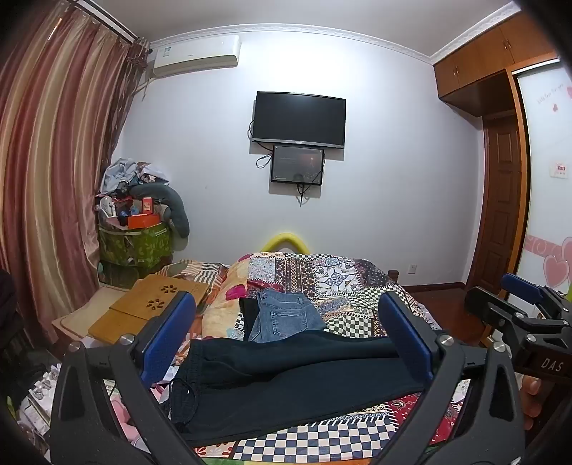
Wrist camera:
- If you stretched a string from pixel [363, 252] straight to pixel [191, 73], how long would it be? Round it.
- 8 ft.
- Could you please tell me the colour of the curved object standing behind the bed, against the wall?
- Yellow
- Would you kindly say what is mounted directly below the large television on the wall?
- A smaller dark, screen-like panel is mounted directly below the television.
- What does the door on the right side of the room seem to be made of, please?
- The door seems to be made of wood.
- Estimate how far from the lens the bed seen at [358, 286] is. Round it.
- 3 ft.
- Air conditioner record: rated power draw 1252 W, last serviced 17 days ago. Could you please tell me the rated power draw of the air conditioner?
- The rated power draw of the air conditioner is 1252 W.
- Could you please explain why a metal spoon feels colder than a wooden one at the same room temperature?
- Metal conducts heat away from your hand faster than wood does, so it feels colder.
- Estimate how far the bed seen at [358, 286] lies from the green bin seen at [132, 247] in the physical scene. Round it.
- 5 ft.
